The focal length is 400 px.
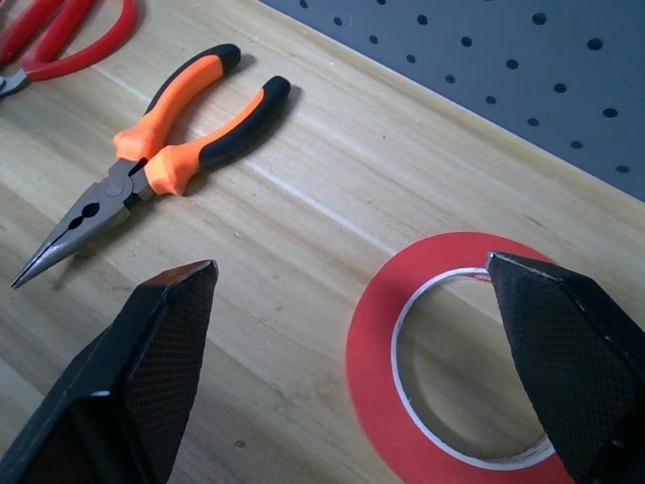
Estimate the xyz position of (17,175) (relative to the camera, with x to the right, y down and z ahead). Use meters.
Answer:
(-0.156, -0.034, 0.203)

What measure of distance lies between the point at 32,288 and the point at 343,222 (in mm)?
148

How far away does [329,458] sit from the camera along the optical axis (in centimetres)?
15.7

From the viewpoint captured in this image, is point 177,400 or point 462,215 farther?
point 462,215

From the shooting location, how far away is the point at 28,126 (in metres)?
0.214

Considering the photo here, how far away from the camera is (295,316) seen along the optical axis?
0.178m

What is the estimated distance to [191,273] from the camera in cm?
8.7

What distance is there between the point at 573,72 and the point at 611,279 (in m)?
0.097

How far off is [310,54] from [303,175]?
0.084 meters

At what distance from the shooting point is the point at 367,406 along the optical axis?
0.527 feet

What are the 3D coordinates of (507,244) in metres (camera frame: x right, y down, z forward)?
(0.089, 0.001, 0.186)

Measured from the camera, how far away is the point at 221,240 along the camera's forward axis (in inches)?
7.50

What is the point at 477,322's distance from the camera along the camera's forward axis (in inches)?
7.00

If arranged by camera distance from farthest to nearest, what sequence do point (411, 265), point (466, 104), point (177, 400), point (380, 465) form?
point (466, 104) → point (411, 265) → point (380, 465) → point (177, 400)

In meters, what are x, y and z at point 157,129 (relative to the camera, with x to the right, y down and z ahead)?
(-0.081, -0.057, 0.199)

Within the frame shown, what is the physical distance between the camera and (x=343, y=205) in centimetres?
19.9

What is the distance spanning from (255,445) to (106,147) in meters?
0.167

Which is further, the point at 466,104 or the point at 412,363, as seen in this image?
the point at 466,104

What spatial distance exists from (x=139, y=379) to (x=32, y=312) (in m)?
0.155

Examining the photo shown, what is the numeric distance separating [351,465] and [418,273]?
8.5cm

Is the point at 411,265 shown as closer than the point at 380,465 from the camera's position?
No

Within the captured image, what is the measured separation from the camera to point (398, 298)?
0.178 m

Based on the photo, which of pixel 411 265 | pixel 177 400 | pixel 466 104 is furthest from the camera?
pixel 466 104
